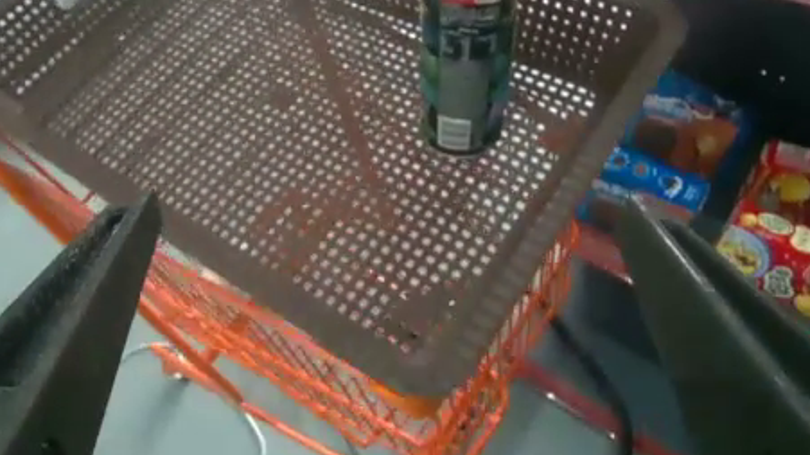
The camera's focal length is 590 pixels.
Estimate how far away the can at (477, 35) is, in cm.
38.5
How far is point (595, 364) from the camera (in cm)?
113.9
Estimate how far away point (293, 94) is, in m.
0.549
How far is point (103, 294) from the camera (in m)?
0.097
